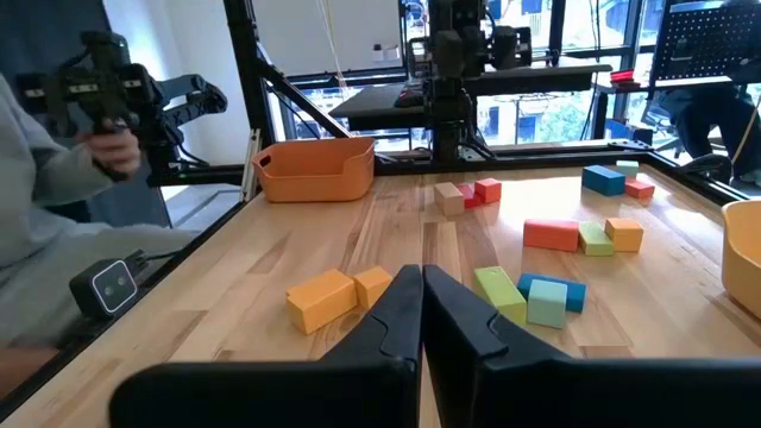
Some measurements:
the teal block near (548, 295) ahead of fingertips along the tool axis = 191 mm
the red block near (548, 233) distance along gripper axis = 321 mm
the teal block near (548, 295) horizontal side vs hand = Right
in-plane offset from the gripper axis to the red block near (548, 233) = Right by 178 mm and down by 124 mm
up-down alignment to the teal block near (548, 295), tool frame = Down by 126 mm
